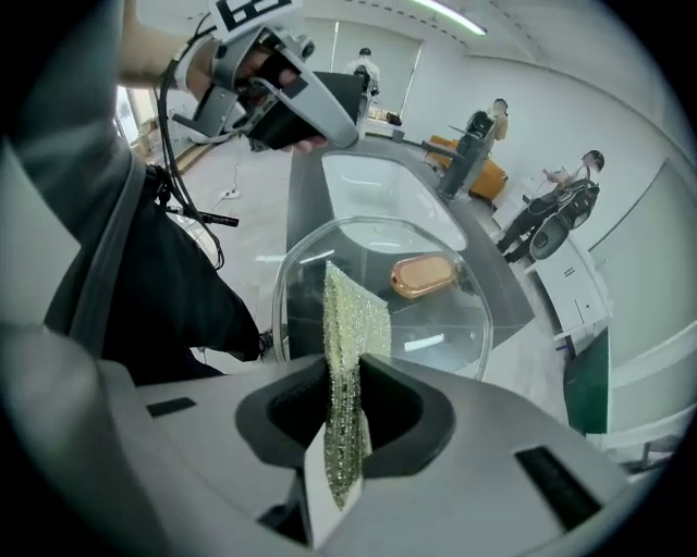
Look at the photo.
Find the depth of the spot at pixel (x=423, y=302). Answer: That's 21.3 centimetres.
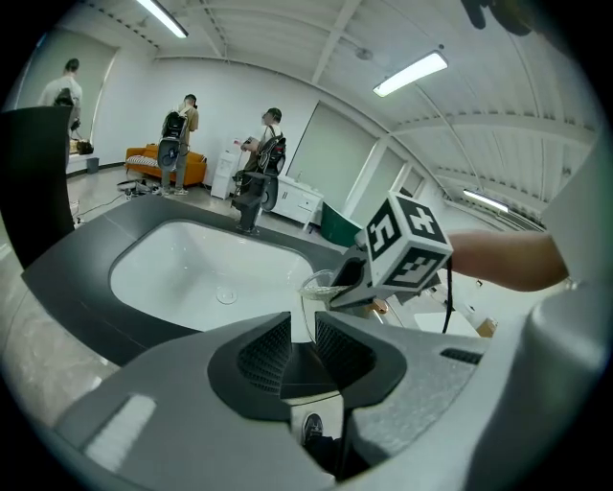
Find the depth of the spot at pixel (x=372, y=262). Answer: That's 14.6 centimetres.
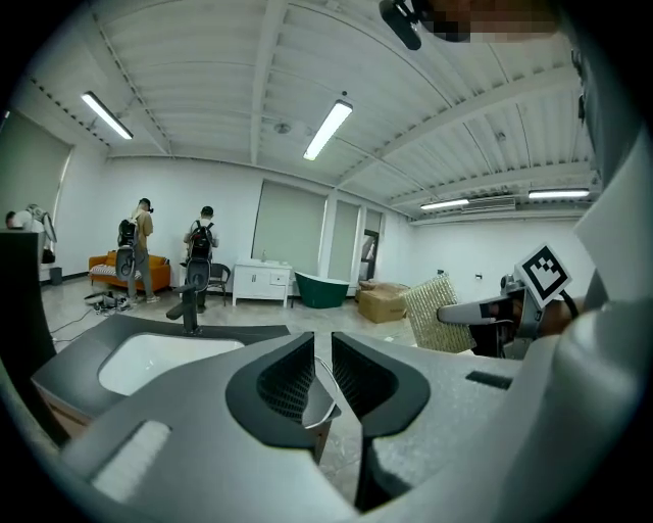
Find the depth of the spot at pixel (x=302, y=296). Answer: That's 313.0 centimetres.
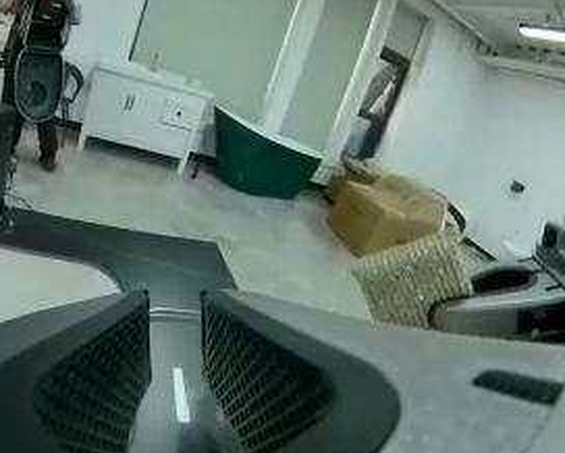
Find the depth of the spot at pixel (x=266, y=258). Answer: That's 221.4 centimetres.
